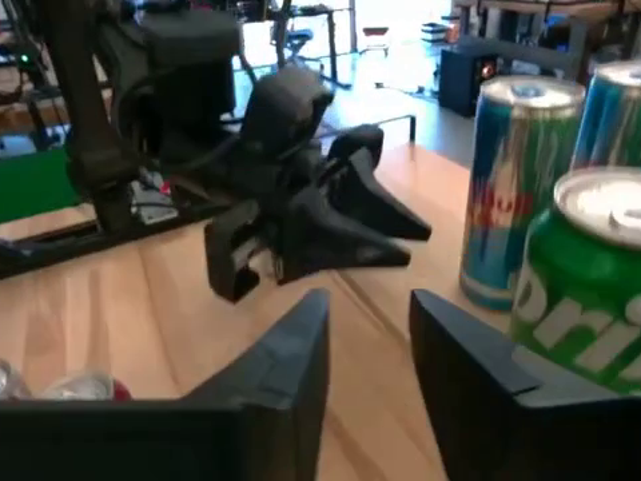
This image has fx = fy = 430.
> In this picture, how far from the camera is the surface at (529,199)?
235 millimeters
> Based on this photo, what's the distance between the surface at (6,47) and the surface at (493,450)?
2369 millimeters
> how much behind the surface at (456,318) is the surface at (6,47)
1755 millimeters
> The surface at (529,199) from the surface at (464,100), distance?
3639 millimeters
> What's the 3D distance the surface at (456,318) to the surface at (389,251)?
175 millimeters
